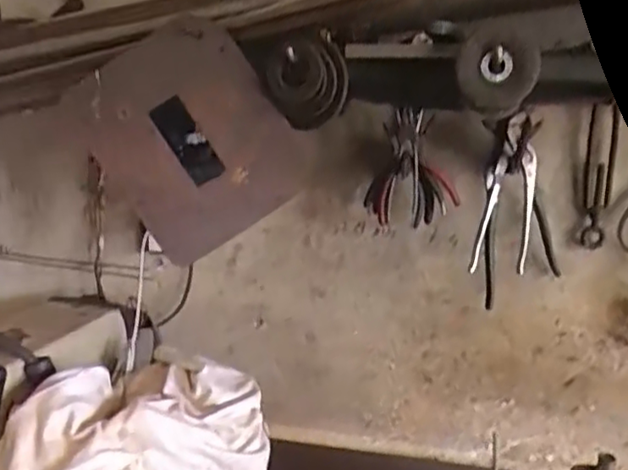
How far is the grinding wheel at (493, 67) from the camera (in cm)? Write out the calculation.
Opposite edges: (498, 25), (498, 118)
Physical size ≈ 8.4 cm
Size in pixels = 118 - 25 = 93 px
Focal length ≈ 650 px
Depth = focal length × physical size / size in pixels = 650 × 8.4 / 93 = 58.7 cm
